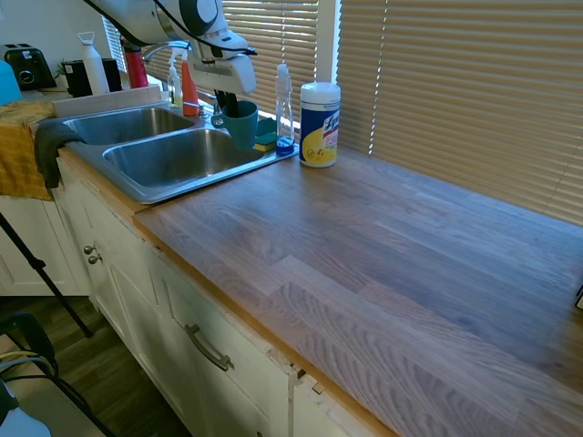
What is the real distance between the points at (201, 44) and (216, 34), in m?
0.036
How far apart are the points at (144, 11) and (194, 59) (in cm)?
19.4
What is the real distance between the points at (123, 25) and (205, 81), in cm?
22.0
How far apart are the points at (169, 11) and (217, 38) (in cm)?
12.7
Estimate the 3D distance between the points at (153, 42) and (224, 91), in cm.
18.2
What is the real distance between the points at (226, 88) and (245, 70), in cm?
7.7
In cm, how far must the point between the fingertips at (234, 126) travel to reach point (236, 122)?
1.5
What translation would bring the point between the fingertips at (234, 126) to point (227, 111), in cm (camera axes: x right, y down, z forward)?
-1.2, -2.6, -3.3
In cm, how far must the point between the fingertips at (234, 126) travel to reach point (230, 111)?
4.8
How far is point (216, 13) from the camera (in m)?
0.666
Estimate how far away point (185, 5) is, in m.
0.604
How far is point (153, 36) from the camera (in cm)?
65.6
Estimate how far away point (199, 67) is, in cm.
82.4
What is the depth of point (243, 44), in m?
0.724
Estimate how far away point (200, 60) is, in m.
0.799
